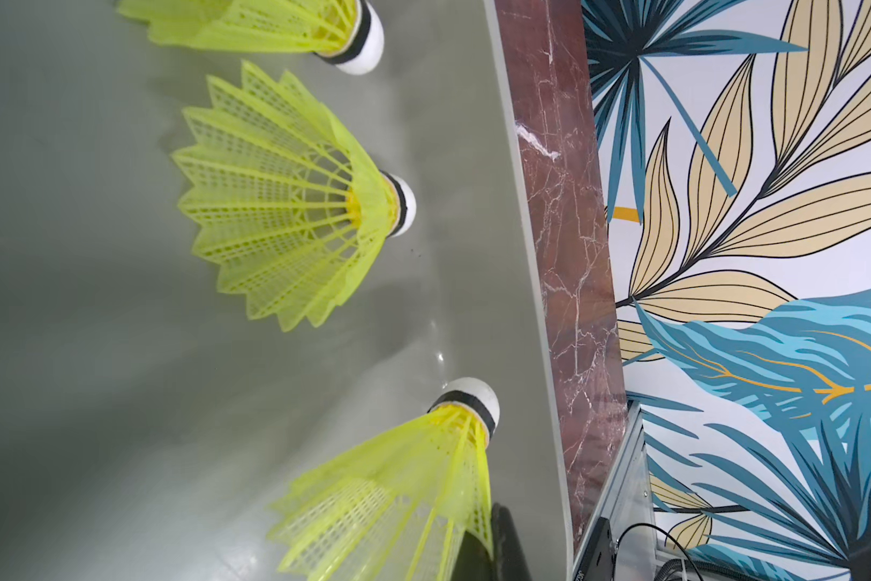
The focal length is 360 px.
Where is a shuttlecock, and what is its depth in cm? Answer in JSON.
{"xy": [333, 27], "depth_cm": 12.5}
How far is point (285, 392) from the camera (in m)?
0.13
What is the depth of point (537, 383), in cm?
18.3
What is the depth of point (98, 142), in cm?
9.6
